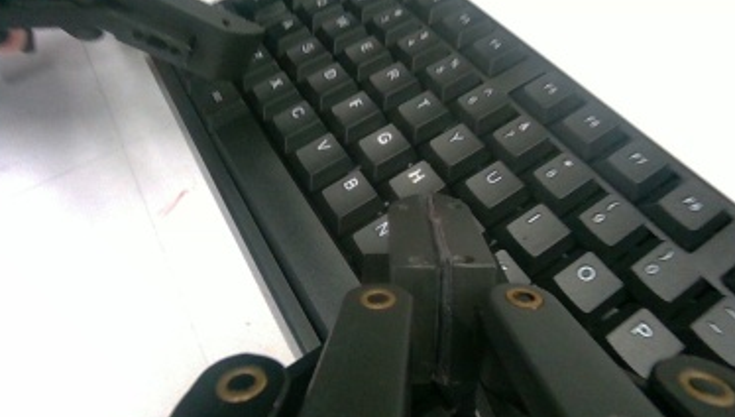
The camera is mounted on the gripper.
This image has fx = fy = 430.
Determine the distance from the point at column 712, row 95 to the keyboard at pixel column 561, row 126. -> 8 centimetres
Determine the distance from the point at column 195, row 233 to the point at column 113, row 197. -> 4 centimetres
Determine the distance from the point at column 454, row 376 to the point at column 266, row 223. -> 8 centimetres
Determine the distance from the point at column 627, row 185 to the point at column 431, row 288. -> 9 centimetres
